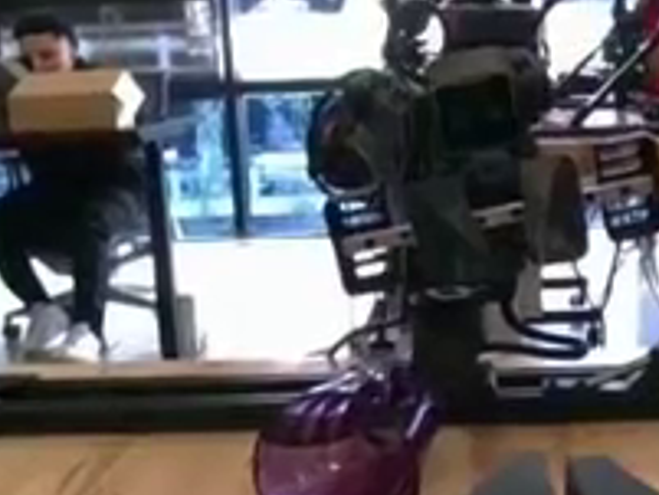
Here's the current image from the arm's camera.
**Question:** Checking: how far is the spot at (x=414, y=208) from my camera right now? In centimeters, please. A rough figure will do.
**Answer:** 57 centimeters

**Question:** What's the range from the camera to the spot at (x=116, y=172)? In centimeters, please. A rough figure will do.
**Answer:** 358 centimeters

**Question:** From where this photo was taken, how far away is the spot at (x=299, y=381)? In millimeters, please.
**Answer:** 810 millimeters

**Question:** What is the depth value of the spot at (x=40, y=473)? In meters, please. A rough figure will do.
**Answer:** 0.70 meters

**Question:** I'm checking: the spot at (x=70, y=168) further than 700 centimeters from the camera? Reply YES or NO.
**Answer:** NO

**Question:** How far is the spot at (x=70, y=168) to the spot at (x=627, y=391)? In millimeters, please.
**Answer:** 3045 millimeters

